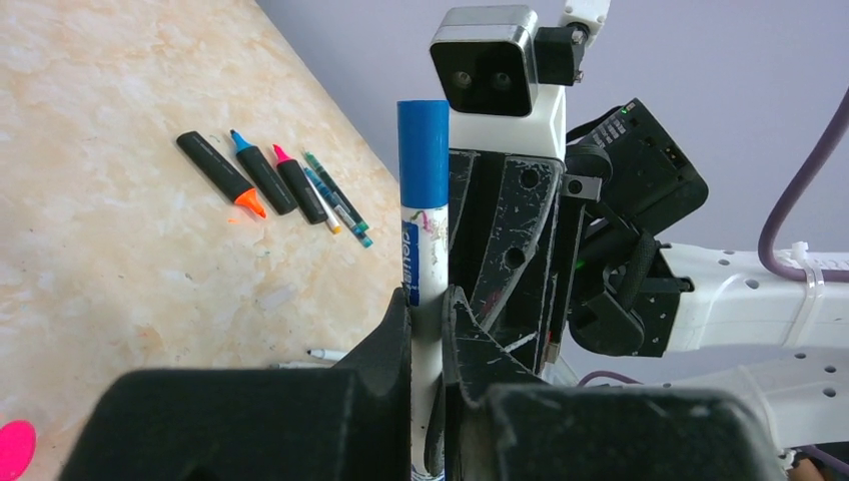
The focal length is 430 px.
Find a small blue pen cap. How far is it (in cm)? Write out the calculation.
Location: (422, 114)
Edge pixels: (423, 100), (423, 207)
Span in pixels = 207 − 100 = 107 px
Real span ≈ 3.1 cm
Depth = focal length × real span ÷ span in pixels = 430 × 3.1 ÷ 107 = 12.5 cm
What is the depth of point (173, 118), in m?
0.397
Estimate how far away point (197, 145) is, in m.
0.384
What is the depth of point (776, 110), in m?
0.527
